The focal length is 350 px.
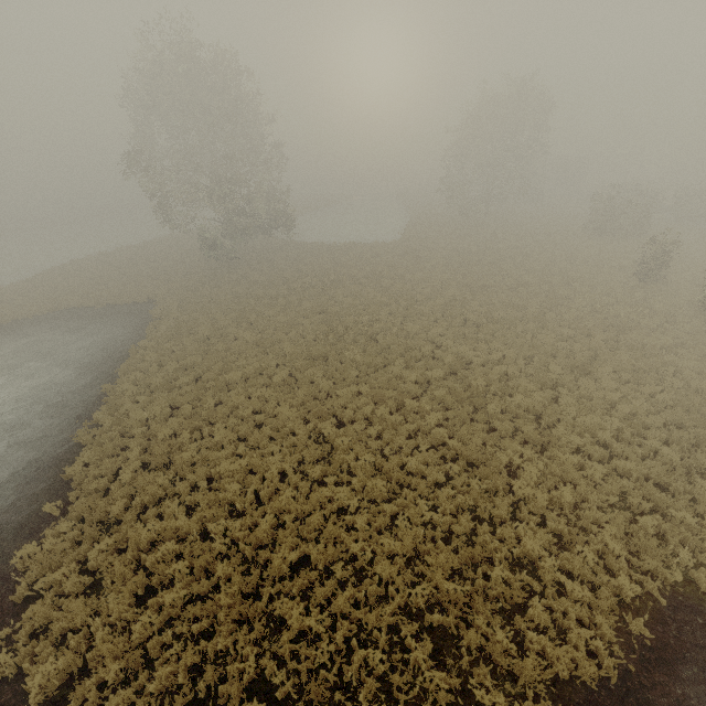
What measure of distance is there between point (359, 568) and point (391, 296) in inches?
738

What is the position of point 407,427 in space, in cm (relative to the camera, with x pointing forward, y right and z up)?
(1341, 207, -283)

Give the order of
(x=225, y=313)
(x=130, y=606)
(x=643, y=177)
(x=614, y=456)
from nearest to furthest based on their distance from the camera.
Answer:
(x=130, y=606)
(x=614, y=456)
(x=225, y=313)
(x=643, y=177)

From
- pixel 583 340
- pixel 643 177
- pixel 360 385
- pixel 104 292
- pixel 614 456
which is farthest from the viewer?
pixel 643 177

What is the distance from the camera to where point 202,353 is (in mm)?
19703

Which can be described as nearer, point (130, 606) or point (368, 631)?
point (368, 631)

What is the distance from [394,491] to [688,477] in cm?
918

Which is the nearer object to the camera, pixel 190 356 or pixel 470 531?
pixel 470 531

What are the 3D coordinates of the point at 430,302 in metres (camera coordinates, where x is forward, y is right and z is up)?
(23.09, 5.09, 3.28)

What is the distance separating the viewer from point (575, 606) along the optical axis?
812cm

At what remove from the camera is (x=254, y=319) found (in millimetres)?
23156

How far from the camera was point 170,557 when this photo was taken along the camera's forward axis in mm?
9859

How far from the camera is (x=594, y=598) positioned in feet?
26.8

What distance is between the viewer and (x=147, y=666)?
788 centimetres

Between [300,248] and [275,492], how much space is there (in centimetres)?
3140

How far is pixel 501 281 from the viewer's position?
2614 cm

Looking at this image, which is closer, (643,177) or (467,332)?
(467,332)

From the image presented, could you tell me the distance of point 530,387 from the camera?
1487 centimetres
